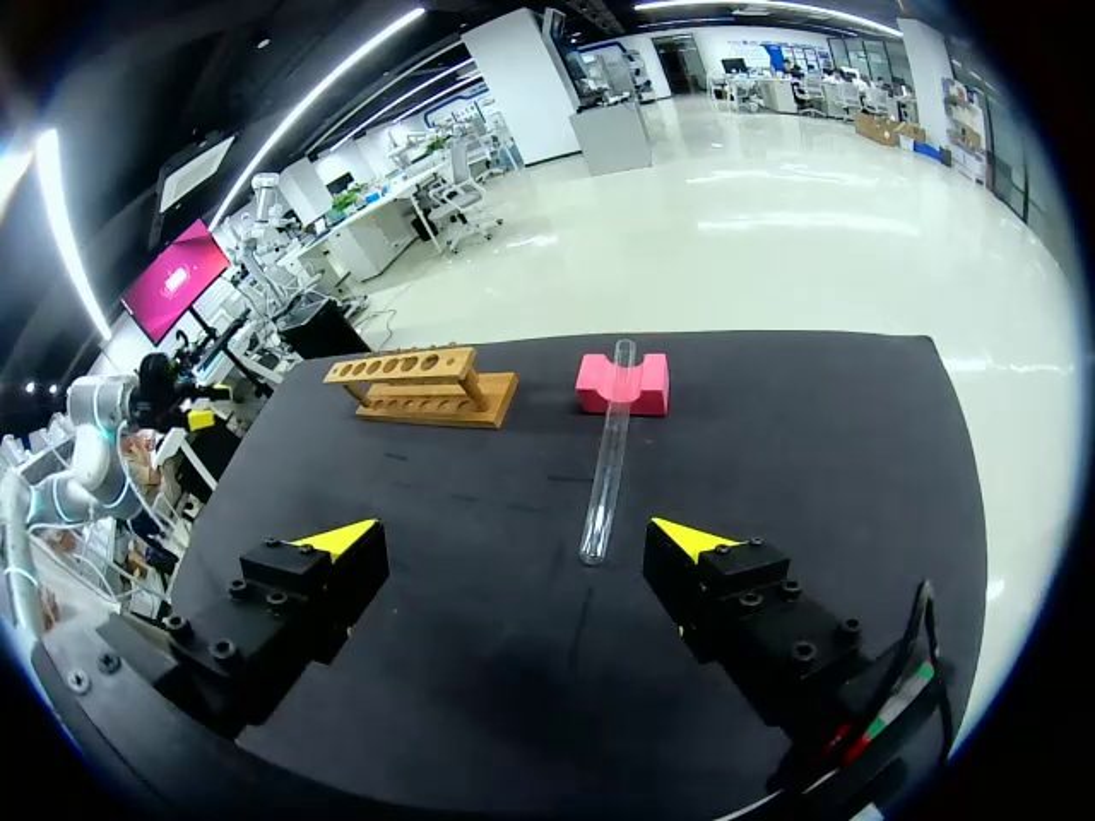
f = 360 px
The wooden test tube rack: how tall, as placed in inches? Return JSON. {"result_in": 3.2}
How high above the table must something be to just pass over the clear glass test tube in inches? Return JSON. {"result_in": 1.3}
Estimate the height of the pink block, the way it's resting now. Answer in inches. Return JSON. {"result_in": 1.5}
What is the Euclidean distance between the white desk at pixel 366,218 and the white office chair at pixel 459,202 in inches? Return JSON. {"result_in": 48.8}
